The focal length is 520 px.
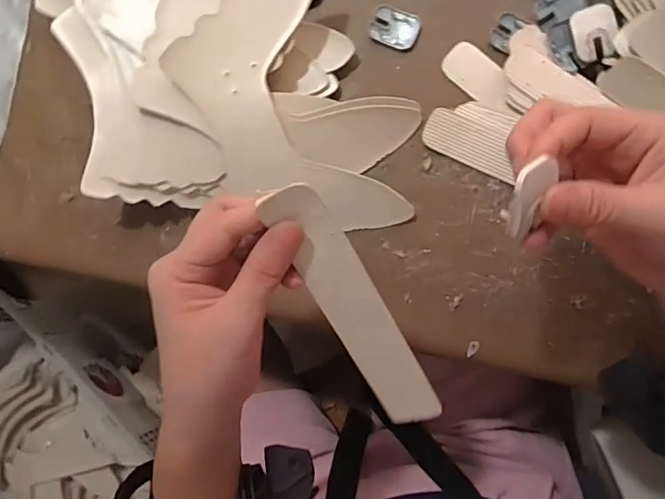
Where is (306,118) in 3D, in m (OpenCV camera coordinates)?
(-0.020, -0.102, 0.407)

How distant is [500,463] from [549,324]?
0.206 metres

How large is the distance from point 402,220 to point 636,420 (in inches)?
8.35

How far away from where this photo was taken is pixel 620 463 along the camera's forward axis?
0.480m

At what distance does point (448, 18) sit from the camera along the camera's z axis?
0.428 m

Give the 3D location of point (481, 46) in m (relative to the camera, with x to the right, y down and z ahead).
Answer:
(0.120, -0.164, 0.422)

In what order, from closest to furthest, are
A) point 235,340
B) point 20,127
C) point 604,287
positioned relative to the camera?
point 235,340 → point 604,287 → point 20,127

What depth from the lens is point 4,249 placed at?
0.463 metres

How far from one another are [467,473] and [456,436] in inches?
1.86

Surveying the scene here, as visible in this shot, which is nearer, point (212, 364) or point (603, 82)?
point (212, 364)

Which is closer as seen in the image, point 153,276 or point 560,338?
point 153,276

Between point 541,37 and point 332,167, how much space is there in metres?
0.189

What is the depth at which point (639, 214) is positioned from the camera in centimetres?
23.9

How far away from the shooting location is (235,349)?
26.7 cm

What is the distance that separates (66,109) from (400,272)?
326 millimetres

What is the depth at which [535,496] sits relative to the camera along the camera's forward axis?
0.507m

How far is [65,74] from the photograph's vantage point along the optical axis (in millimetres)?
460

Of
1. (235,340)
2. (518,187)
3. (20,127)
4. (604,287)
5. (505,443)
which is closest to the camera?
(518,187)

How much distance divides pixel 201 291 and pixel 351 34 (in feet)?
0.910

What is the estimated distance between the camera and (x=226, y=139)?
0.408 m

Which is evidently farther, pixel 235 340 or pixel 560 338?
pixel 560 338

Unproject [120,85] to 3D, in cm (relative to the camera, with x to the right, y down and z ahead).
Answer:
(-16.4, -12.6, 40.2)

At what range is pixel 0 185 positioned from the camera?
468 millimetres
